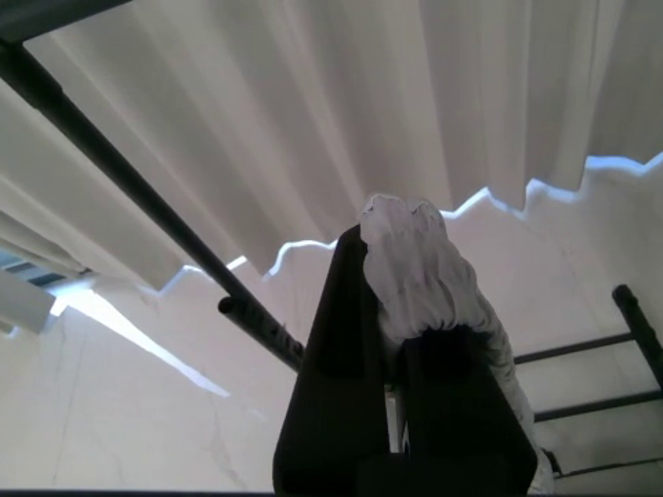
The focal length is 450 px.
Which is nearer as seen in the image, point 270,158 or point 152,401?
point 270,158

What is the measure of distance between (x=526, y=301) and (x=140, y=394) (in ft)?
3.884

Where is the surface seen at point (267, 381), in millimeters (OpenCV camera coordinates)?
(-185, 388, 1301)

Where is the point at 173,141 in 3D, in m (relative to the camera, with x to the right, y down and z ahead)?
(-0.378, -0.257, 1.078)

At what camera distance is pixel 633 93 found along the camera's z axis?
109.9cm

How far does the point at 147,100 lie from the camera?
0.985 m

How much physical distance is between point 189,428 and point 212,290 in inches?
17.36

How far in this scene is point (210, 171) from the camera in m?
1.183

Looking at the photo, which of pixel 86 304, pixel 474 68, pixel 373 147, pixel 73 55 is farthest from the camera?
pixel 86 304

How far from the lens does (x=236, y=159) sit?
1.186 m

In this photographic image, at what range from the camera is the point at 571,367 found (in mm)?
1081

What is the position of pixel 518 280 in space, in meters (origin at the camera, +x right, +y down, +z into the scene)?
(0.523, 0.091, 1.241)

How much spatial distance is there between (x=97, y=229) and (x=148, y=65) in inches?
23.53

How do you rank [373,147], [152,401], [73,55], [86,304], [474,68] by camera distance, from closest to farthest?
1. [73,55]
2. [474,68]
3. [373,147]
4. [152,401]
5. [86,304]

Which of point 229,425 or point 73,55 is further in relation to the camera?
point 229,425

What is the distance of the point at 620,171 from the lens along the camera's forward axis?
1312 mm

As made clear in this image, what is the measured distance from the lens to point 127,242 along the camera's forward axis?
55.52 inches

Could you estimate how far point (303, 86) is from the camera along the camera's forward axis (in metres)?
1.001

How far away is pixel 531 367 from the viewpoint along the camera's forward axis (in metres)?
1.106

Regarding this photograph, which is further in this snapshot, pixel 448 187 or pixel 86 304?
pixel 86 304

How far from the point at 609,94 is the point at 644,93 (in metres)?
0.090

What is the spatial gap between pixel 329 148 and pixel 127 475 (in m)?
1.080

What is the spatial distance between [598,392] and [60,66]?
4.513ft
